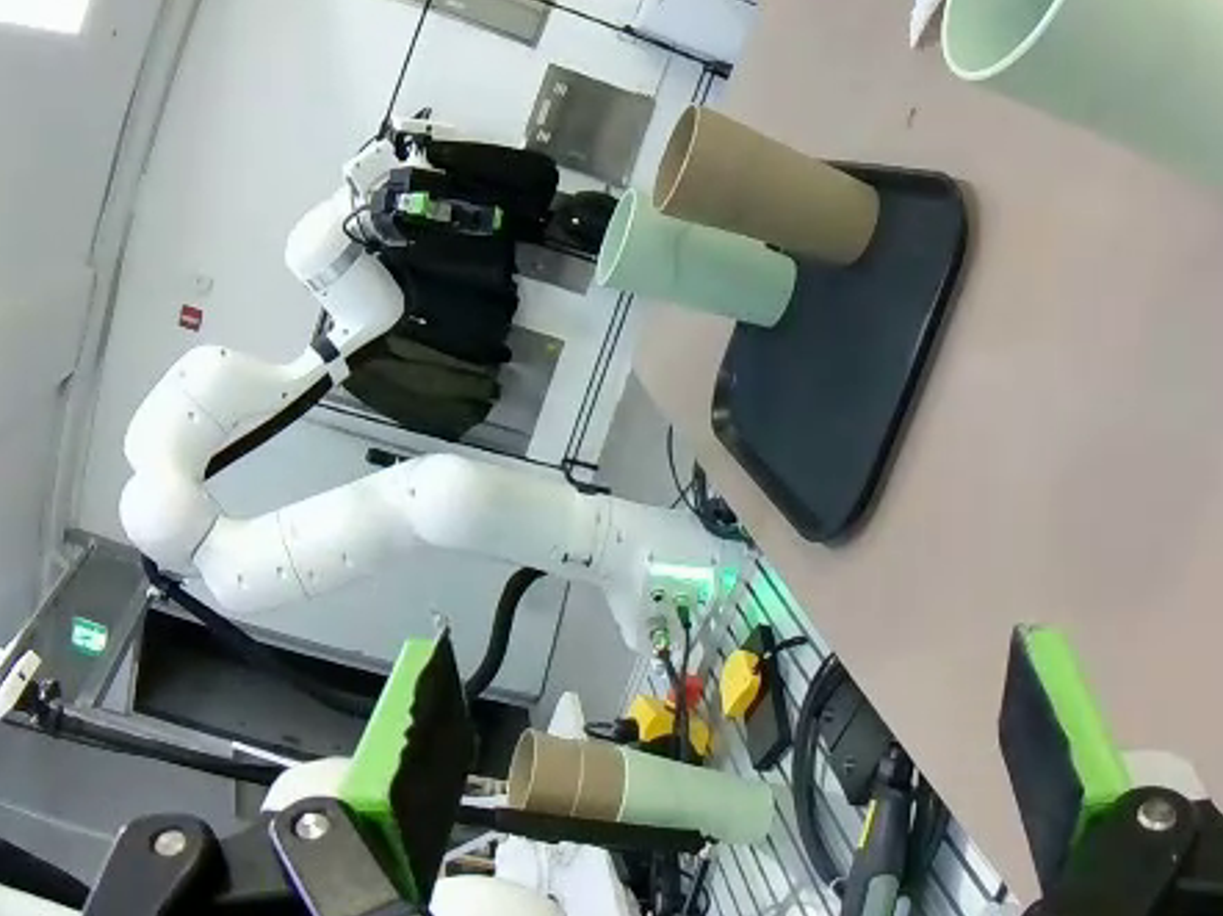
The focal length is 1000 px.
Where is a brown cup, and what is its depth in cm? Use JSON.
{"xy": [731, 178], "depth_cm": 69.2}
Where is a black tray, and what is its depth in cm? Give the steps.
Position in the image: (817, 388)
Opposite edges: (771, 500), (901, 171)
Size in the image = √((901 - 771)² + (500 - 171)²) = 354 px
Real size ≈ 26.5 cm
Distance from the camera = focal length × real size / size in the image = 1000 × 26.5 / 354 = 74.9 cm
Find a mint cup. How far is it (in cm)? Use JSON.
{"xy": [1074, 15], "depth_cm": 29.1}
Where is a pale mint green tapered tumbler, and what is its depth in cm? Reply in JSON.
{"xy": [657, 255], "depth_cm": 80.9}
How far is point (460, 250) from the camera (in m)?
4.143
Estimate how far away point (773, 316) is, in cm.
86.6
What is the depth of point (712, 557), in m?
1.177
